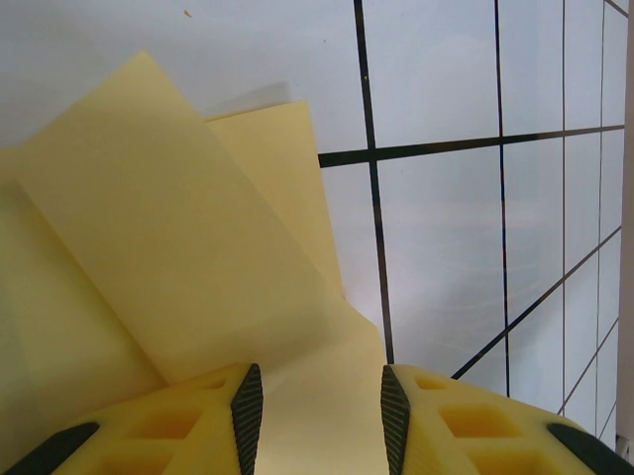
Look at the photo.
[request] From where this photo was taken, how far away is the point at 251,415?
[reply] Roughly 86 mm
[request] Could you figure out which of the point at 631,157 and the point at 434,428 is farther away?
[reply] The point at 631,157
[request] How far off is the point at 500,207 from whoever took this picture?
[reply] Roughly 194 mm
